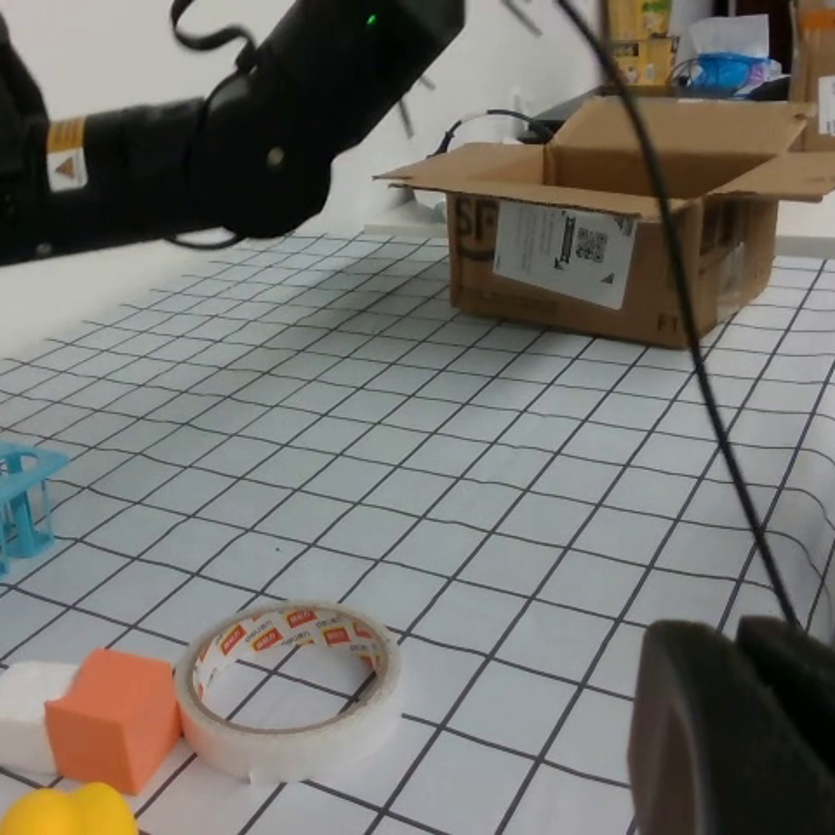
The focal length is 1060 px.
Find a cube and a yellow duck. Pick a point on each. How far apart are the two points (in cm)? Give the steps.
Cube: at (113, 726), depth ≈ 37.6 cm
Yellow duck: at (94, 809), depth ≈ 34.3 cm
Gap in the image plane ≈ 1.7 cm
Depth gap = 37.6 - 34.3 = 3.3 cm
Straight-line distance = √(gap in the image plane² + depth gap²) = √(1.7² + 3.3²) = 3.7 cm
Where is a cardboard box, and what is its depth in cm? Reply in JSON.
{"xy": [555, 227], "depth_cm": 76.4}
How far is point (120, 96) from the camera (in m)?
0.970
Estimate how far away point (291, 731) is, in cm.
39.0
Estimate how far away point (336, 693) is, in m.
0.434
